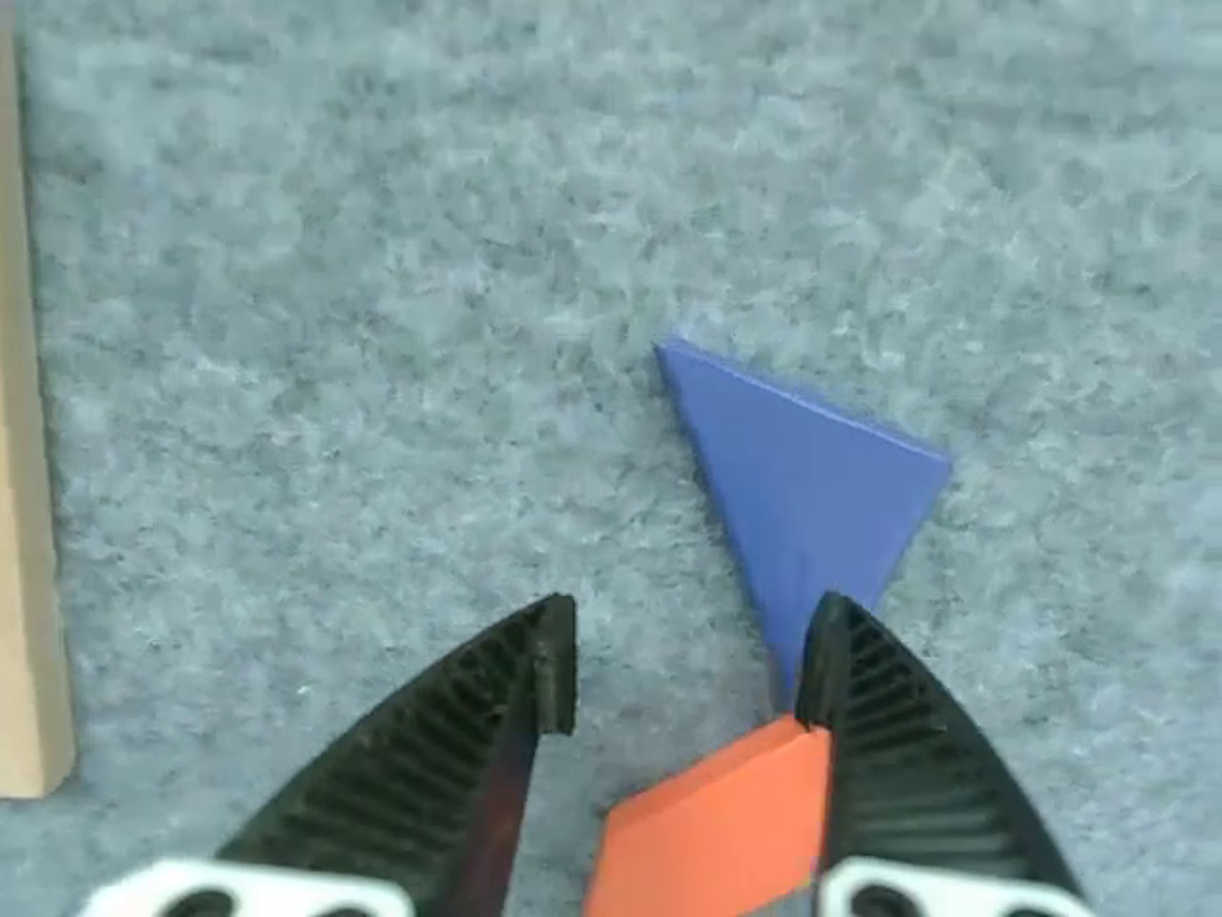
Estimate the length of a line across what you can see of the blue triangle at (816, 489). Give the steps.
Physical size: about 3.1 cm
Endpoints: (724, 523), (930, 448)
Size in pixels = sqrt((930 - 724)^2 + (523 - 448)^2) = 219 px
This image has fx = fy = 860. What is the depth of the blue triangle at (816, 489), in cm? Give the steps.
Distance = focal length * physical size / size in pixels = 860 * 3.1 / 219 = 12.2 cm
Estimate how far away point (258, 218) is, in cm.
12.5
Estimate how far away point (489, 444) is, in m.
0.133
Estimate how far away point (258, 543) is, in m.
0.138
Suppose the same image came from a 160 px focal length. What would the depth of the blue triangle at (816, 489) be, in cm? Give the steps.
Distance = focal length * physical size / size in pixels = 160 * 3.1 / 219 = 2.3 cm
